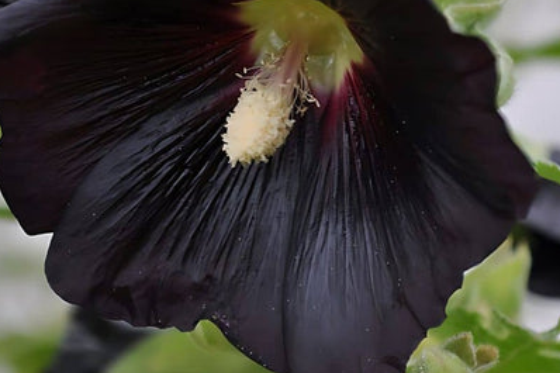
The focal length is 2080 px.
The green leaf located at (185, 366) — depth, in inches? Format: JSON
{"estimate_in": 17.9}
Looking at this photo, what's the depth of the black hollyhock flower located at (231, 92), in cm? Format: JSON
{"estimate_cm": 38.0}
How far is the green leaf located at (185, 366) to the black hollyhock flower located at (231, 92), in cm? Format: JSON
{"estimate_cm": 9.5}
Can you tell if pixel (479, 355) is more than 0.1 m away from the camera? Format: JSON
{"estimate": true}
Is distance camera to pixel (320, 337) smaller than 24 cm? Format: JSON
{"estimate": false}
